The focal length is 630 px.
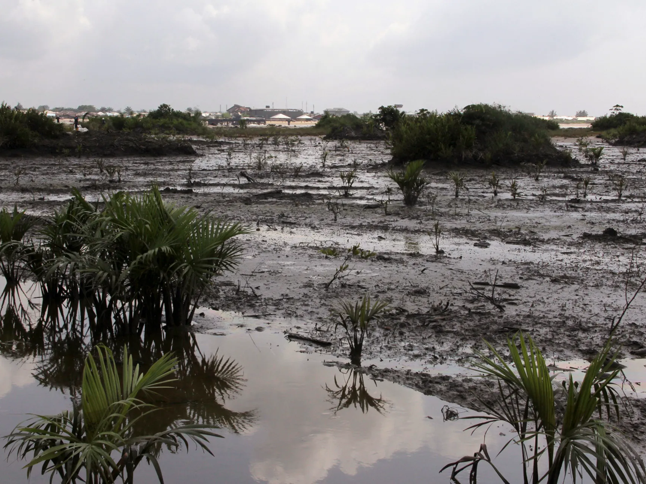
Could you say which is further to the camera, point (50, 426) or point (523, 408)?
point (523, 408)

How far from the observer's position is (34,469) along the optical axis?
3382mm

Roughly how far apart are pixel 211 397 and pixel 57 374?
1.29m

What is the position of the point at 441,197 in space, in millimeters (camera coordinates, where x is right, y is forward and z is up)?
(2577, 13881, 973)

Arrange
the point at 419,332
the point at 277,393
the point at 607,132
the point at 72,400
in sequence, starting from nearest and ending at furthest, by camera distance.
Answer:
1. the point at 72,400
2. the point at 277,393
3. the point at 419,332
4. the point at 607,132

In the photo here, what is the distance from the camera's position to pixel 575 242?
9.14m

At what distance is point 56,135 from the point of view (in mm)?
24988

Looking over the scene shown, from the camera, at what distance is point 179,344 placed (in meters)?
5.18

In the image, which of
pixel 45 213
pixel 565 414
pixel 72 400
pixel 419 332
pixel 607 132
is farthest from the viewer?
pixel 607 132

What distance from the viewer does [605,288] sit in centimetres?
666

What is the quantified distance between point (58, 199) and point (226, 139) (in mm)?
22809

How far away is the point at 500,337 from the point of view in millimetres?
5217

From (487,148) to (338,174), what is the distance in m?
5.26

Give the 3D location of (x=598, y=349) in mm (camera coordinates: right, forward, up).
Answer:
(2140, 4971, -835)

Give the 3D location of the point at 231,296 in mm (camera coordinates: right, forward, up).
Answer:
(-925, 6411, -552)

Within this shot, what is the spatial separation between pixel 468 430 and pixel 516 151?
17.9 meters

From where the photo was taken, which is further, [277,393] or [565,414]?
[277,393]

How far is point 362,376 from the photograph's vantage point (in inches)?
180

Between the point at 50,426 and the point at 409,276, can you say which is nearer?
the point at 50,426

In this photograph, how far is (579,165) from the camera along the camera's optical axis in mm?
20785

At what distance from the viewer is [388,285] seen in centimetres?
672

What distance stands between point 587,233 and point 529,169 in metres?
10.4

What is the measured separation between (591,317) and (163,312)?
12.8 feet
